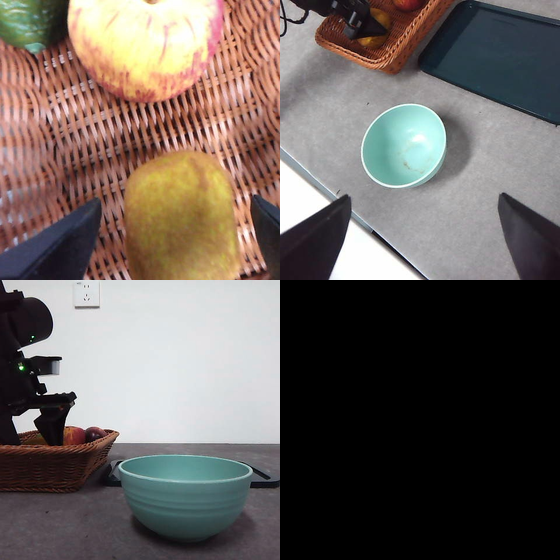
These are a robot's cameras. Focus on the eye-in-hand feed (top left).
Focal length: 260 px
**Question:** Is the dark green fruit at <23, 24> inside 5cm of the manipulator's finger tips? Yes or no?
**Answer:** No

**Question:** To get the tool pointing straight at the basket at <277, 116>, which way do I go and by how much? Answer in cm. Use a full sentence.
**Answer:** The horizontal and vertical correction to target the basket at <277, 116> is 5.9cm right and 2.9cm up.

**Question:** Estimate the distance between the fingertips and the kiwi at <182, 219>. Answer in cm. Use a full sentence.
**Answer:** The kiwi at <182, 219> is located 1.3cm from the end effector's fingertips.

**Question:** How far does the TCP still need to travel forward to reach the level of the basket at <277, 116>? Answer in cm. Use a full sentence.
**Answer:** To be level with the basket at <277, 116>, the gripper must still advance 4.9cm.

